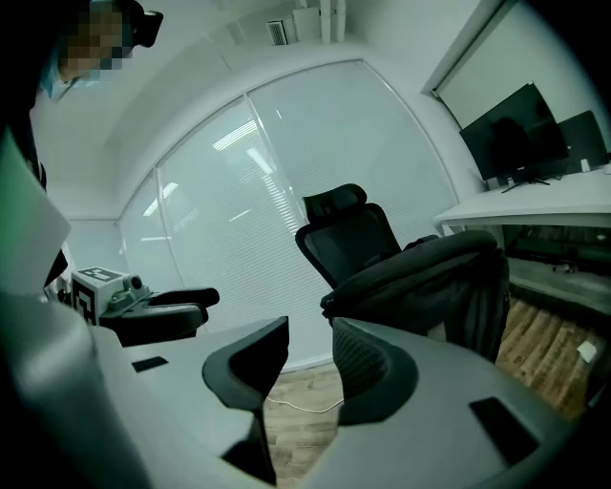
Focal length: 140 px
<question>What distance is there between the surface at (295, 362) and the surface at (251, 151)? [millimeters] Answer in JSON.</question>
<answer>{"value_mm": 1730}</answer>
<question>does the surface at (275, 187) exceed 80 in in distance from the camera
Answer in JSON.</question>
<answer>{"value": false}</answer>
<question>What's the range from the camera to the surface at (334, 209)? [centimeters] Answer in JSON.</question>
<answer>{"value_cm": 73.8}</answer>
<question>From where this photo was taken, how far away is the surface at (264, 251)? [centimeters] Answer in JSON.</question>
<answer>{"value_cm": 97.8}</answer>
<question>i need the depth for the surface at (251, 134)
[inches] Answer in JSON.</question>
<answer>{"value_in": 36.7}</answer>
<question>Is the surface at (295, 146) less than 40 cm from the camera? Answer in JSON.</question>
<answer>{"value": false}</answer>
